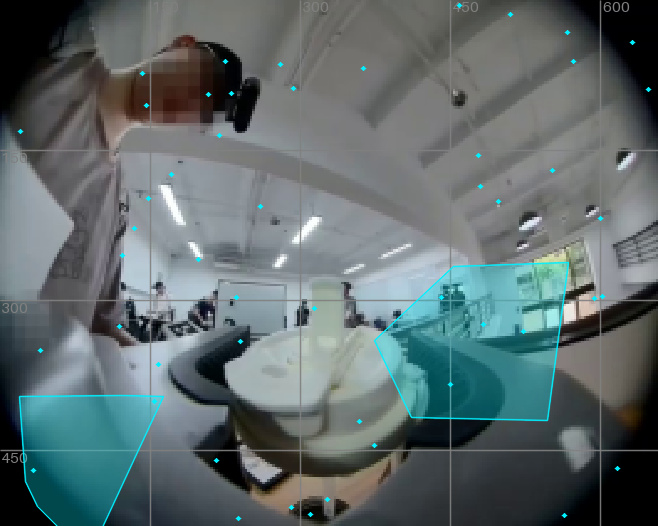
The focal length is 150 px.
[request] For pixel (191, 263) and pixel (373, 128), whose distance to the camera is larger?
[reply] pixel (191, 263)
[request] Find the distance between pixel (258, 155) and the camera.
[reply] The camera is 0.87m from pixel (258, 155).
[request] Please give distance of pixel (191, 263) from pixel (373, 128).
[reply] Approximately 6.49m.
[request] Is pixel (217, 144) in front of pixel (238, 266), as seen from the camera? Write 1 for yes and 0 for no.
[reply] 1
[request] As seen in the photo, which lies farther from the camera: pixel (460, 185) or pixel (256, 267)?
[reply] Pixel (256, 267) sits farther back.
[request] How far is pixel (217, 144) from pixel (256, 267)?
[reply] ~5.41m
